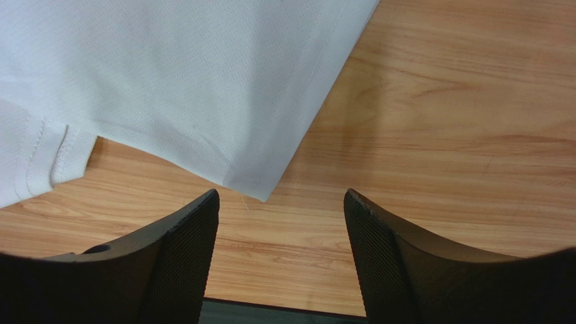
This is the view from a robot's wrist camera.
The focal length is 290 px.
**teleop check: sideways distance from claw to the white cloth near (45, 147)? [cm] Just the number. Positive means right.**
-13.8

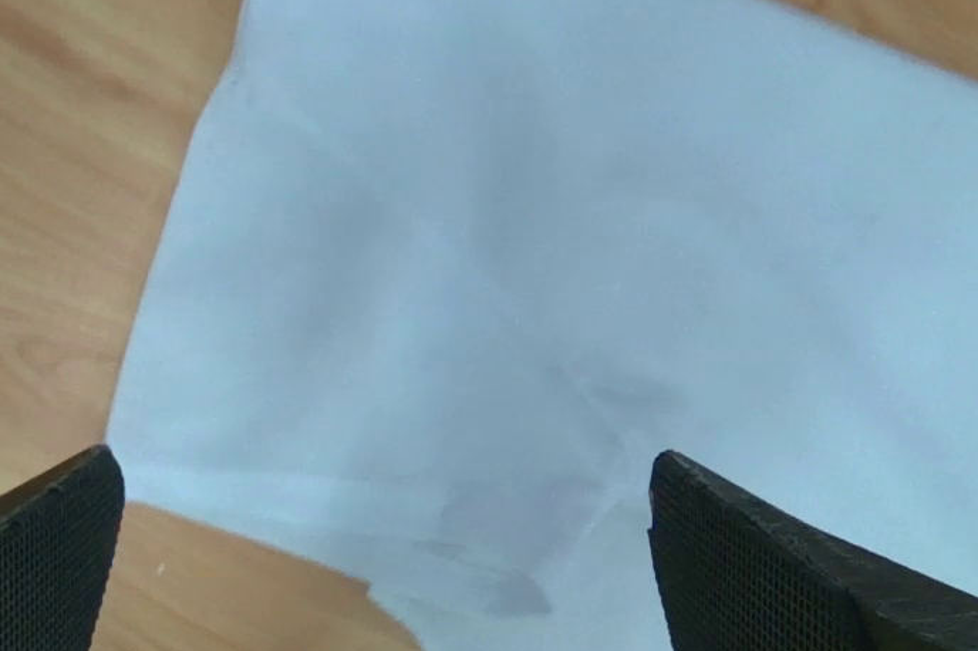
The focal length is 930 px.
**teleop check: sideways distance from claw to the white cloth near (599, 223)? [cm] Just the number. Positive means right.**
6.7

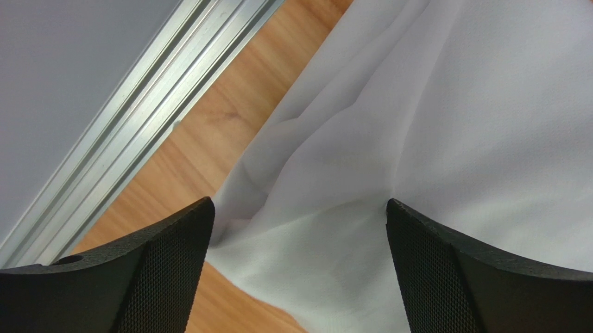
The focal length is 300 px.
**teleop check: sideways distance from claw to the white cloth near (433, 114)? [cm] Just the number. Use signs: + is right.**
6.1

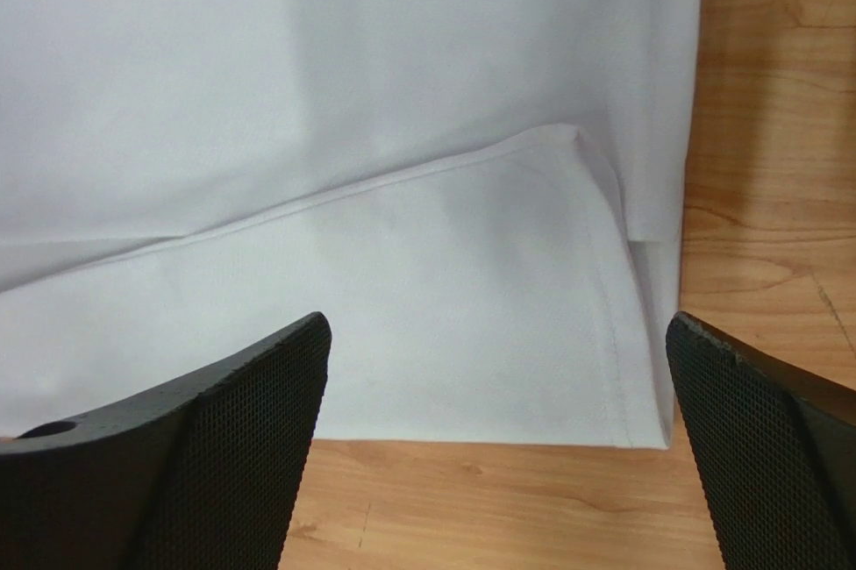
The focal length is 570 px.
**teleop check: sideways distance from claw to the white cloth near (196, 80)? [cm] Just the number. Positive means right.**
-11.2

